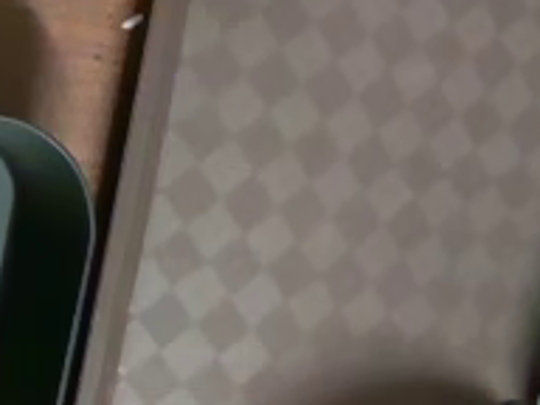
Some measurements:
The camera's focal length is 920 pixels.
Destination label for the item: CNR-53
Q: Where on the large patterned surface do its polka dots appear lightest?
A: It has a checkered pattern, not polka dots.
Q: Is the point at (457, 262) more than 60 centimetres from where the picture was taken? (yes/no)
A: No
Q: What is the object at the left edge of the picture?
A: It is a dark green object with a rounded corner and a thin, lighter rim, resembling a container or tray.
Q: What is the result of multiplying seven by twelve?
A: Seven multiplied by twelve equals eighty-four.
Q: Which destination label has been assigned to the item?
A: CNR-53
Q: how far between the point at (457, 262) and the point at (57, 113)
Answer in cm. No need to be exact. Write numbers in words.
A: Thirteen centimetres
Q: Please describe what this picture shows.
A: The picture shows a flat surface with a checkered pattern and a raised border, beside a dark, round-cornered object and a strip of brown, wood-like surface.
